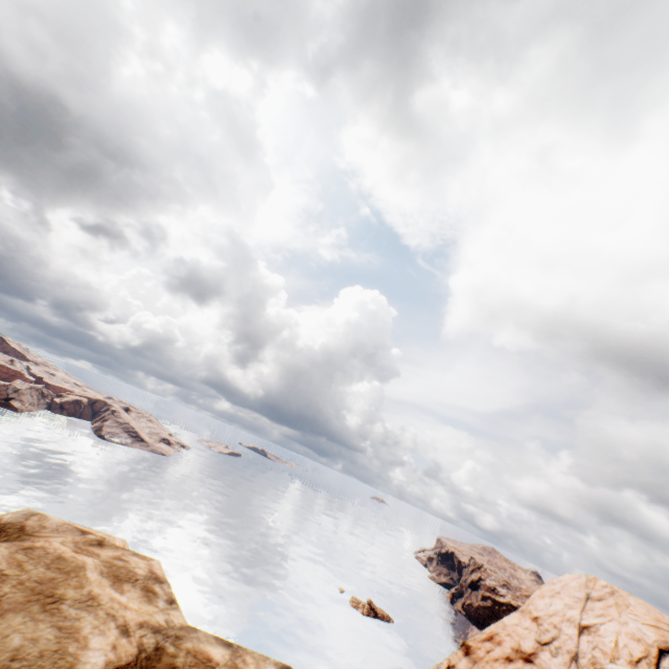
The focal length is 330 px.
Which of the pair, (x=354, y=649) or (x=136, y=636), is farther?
(x=354, y=649)

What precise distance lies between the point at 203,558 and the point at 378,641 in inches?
1506

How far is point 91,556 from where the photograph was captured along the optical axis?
3490mm

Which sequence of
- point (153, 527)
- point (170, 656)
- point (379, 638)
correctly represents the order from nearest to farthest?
point (170, 656)
point (379, 638)
point (153, 527)

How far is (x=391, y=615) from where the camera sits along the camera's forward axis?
259ft

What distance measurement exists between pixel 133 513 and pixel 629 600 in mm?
89031

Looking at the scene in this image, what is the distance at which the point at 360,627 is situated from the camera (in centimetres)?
6725

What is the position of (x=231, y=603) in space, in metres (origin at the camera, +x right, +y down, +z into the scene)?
(-17.62, 46.07, 57.25)

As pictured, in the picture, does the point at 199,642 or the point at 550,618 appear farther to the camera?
the point at 550,618

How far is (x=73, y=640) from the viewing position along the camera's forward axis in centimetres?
247

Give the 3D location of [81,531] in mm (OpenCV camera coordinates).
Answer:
(-3096, 2407, 4086)

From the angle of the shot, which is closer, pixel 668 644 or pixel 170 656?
pixel 170 656

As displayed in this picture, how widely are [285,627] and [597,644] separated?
148 ft

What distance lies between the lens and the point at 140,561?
3.71 metres

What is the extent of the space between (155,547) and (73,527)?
259ft

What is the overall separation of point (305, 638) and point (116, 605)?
72383 mm

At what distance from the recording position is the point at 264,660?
289cm

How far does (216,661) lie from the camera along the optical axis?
2.72 metres

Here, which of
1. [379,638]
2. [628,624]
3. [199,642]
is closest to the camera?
[199,642]

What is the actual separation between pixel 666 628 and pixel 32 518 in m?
56.6

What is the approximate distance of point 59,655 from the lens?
2316 mm

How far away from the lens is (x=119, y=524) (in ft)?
224

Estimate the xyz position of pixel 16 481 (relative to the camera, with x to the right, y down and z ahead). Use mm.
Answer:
(-64825, 29911, 68125)
